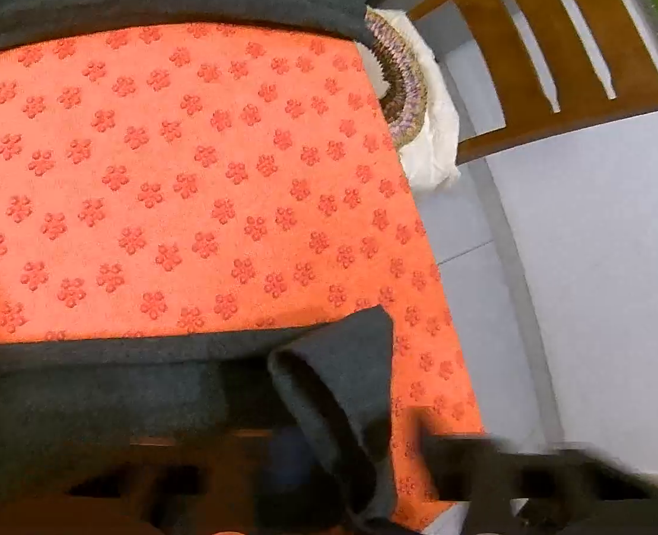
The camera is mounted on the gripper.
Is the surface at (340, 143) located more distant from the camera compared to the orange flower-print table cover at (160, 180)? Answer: yes
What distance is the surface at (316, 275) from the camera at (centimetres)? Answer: 20.9cm
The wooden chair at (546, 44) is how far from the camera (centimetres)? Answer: 73.4cm
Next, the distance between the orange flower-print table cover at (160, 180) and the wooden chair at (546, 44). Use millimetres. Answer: 855mm
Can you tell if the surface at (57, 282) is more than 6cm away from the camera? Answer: yes
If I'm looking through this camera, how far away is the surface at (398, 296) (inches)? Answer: 9.3in
